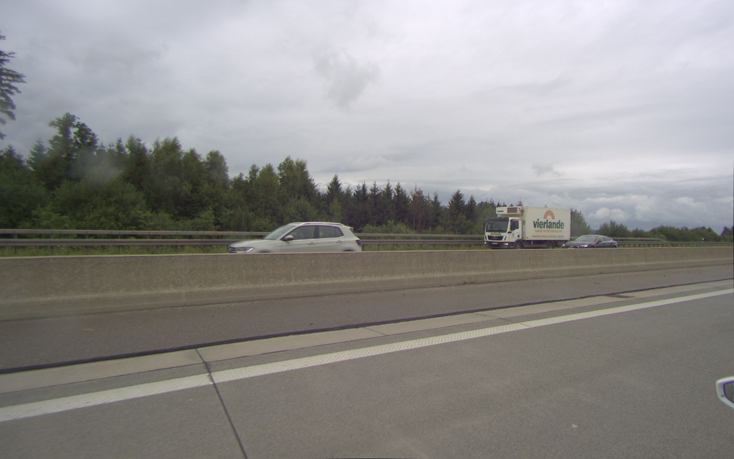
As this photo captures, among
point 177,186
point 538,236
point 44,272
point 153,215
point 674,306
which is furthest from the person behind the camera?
point 177,186

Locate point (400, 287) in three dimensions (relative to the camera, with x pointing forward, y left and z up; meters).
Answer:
(9.15, -0.75, -1.29)

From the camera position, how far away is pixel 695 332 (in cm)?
586

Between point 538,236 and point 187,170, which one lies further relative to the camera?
point 187,170

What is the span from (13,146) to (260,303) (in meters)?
61.1

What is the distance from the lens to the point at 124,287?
636cm

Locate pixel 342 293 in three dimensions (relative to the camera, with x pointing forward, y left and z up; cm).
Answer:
(817, 59, -129)

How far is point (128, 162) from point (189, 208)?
311 inches

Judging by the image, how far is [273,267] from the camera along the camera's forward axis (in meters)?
7.67

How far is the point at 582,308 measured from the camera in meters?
7.51

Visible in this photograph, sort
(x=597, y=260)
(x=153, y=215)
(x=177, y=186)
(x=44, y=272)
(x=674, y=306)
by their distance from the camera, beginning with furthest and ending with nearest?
(x=177, y=186), (x=153, y=215), (x=597, y=260), (x=674, y=306), (x=44, y=272)

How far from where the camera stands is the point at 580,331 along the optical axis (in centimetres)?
590

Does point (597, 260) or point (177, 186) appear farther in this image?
point (177, 186)

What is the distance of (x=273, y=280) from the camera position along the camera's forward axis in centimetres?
770

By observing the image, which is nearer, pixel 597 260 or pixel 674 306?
pixel 674 306

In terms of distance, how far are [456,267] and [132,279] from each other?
7.54m

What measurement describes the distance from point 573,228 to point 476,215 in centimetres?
4666

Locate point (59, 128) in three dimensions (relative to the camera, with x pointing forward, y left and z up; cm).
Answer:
(6012, 4954, 1587)

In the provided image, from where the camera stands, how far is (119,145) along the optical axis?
42382 mm

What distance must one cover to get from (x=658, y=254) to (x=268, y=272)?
17.5 m

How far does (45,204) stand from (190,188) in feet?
55.7

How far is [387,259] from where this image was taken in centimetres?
918

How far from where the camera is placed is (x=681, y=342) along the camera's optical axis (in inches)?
211
